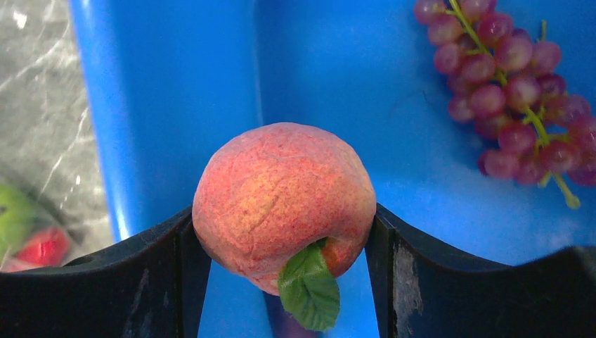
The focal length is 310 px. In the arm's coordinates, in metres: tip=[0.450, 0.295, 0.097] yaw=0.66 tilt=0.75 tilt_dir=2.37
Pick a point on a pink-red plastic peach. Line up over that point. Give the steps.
Pink-red plastic peach: pixel (281, 179)
Spot straight below the gripper: (291, 205)
Error right in the image ≈ 0.006 m, ignoring height (the point only appears left of the landing spot because of the viewpoint)
Error up in the image ≈ 0.022 m
Image right, in the arm's axes = (cos(yaw), sin(yaw)) = (cos(0.66), sin(0.66)) = (0.790, 0.613)
Image up, in the arm's axes = (-sin(yaw), cos(yaw)) = (-0.613, 0.790)
Move = error right × image right + error up × image up = 0.006 × (0.790, 0.613) + 0.022 × (-0.613, 0.790) = (-0.009, 0.021) m
Target = tip + move = (0.450, 0.295) + (-0.009, 0.021) = (0.441, 0.316) m
Distance to move = √((-0.009)² + 0.021²) = 0.023 m
Lined up already (within 0.02 m)? 0.023 ≥ 0.02, so no
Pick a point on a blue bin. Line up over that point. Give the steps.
Blue bin: pixel (176, 106)
Spot straight below the gripper: (291, 205)
Error right in the image ≈ -0.048 m
Error up in the image ≈ 0.047 m
Image right, in the arm's axes = (cos(yaw), sin(yaw)) = (cos(0.66), sin(0.66)) = (0.790, 0.613)
Image up, in the arm's axes = (-sin(yaw), cos(yaw)) = (-0.613, 0.790)
Move = error right × image right + error up × image up = -0.048 × (0.790, 0.613) + 0.047 × (-0.613, 0.790) = (-0.067, 0.008) m
Target = tip + move = (0.450, 0.295) + (-0.067, 0.008) = (0.383, 0.303) m
Distance to move = √((-0.067)² + 0.008²) = 0.067 m
Lined up already (within 0.02 m)? 0.067 ≥ 0.02, so no
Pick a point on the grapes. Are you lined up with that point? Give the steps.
Grapes: pixel (506, 78)
Spot straight below the gripper: (291, 205)
Error right in the image ≈ 0.116 m
Error up in the image ≈ 0.066 m
Image right, in the arm's axes = (cos(yaw), sin(yaw)) = (cos(0.66), sin(0.66)) = (0.790, 0.613)
Image up, in the arm's axes = (-sin(yaw), cos(yaw)) = (-0.613, 0.790)
Move = error right × image right + error up × image up = 0.116 × (0.790, 0.613) + 0.066 × (-0.613, 0.790) = (0.051, 0.123) m
Target = tip + move = (0.450, 0.295) + (0.051, 0.123) = (0.501, 0.418) m
Distance to move = √(0.051² + 0.123²) = 0.133 m
Lined up (within 0.02 m)? 0.133 ≥ 0.02, so no
